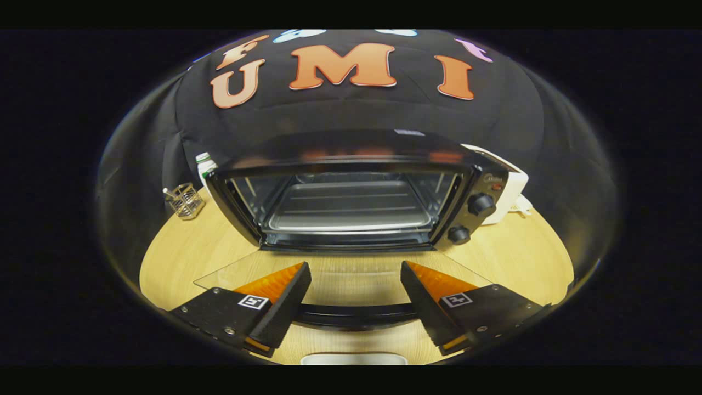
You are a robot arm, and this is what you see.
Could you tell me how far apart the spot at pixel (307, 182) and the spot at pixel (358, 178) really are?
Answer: Roughly 10.8 cm.
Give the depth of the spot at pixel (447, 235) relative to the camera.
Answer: Somewhere near 21.7 cm.
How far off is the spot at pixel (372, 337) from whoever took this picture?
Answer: Looks like 16.3 cm.
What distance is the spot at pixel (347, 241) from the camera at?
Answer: The camera is 25.6 cm from the spot at pixel (347, 241).
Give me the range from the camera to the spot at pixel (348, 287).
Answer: Its depth is about 23.2 cm.
